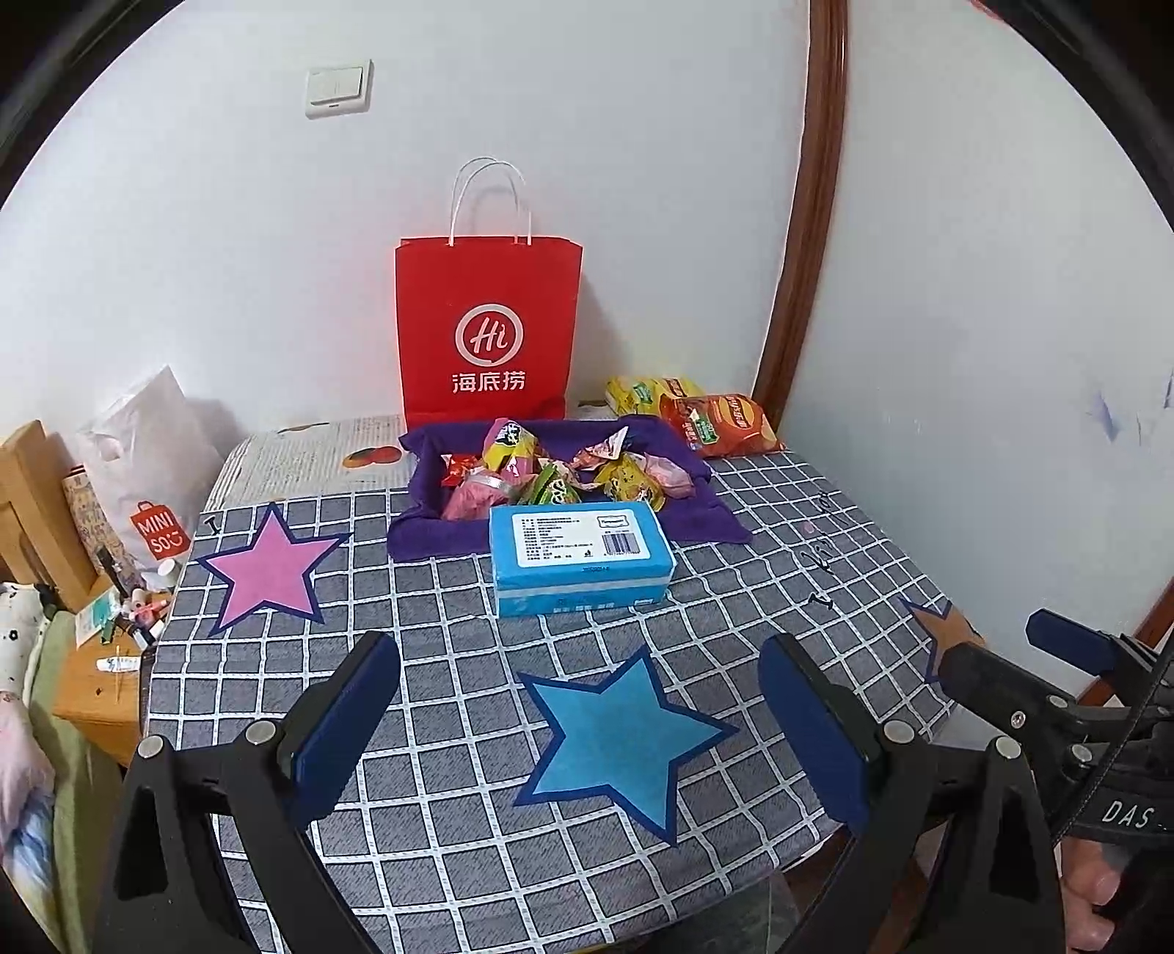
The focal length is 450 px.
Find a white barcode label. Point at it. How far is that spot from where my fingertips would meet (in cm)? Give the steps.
Where the fingertips would meet: pixel (578, 626), depth ~ 13.1 cm
White barcode label: pixel (580, 554), depth ~ 38.0 cm
Forward = object depth - fingertip depth = 38.0 - 13.1 = 24.9 cm
Right of the fingertips ~ 0.1 cm
Down from the fingertips ~ 0.4 cm
Straight-line distance = sqrt(forward**2 + right**2 + down**2) = sqrt(24.9**2 + 0.1**2 + 0.4**2) = 24.9 cm
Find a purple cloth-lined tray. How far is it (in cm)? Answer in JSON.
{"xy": [704, 506], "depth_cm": 50.5}
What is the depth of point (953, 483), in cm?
52.3
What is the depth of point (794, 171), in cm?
59.8
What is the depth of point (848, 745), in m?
0.065
